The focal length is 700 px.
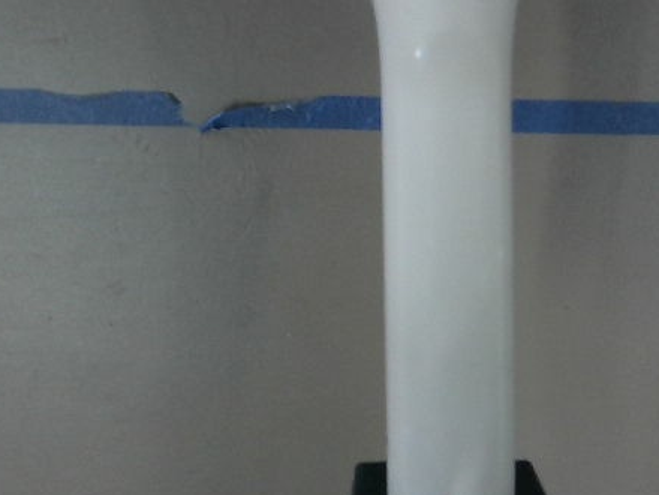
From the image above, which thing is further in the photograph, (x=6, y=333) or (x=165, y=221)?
(x=6, y=333)

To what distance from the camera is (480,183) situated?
0.12m

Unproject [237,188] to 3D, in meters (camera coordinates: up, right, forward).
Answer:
(0.018, -0.028, 0.213)

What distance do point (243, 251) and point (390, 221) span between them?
4.17 inches

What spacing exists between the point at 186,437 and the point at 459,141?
181mm

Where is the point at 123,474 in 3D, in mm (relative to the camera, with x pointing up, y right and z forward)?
(-86, -77, 268)

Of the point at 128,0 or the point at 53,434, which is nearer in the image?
the point at 128,0

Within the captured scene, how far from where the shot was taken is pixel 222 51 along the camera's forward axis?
7.68 inches

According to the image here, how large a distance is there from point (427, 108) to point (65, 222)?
0.466 feet

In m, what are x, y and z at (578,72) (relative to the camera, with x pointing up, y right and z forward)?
(0.049, 0.070, 0.190)

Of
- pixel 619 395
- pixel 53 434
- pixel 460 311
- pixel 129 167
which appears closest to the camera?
pixel 460 311

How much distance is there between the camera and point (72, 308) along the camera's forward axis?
0.24 meters

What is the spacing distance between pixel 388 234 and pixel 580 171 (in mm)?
104

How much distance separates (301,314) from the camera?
232 mm

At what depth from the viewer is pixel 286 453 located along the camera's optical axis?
0.26 meters

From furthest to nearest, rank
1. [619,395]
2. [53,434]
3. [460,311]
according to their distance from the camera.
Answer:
1. [53,434]
2. [619,395]
3. [460,311]

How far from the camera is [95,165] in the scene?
0.21 metres

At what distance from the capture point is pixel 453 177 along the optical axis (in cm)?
11.9

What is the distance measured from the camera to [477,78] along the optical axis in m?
0.12

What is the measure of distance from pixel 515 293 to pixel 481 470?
0.359 ft

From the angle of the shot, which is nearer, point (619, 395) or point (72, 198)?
point (72, 198)

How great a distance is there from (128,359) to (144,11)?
116 mm

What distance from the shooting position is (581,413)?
0.24 metres
